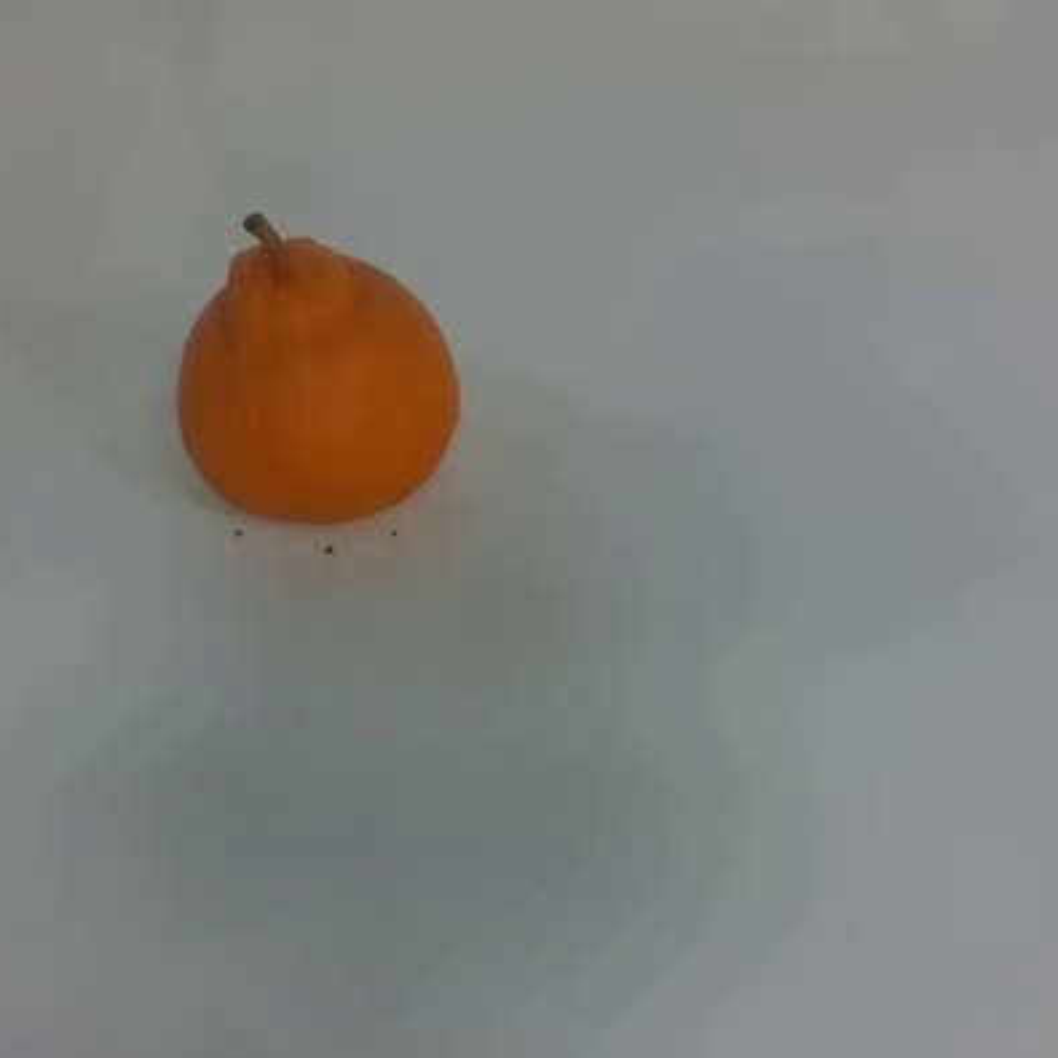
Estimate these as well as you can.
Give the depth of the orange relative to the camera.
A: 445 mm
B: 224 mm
A

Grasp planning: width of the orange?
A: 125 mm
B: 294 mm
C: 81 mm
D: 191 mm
C

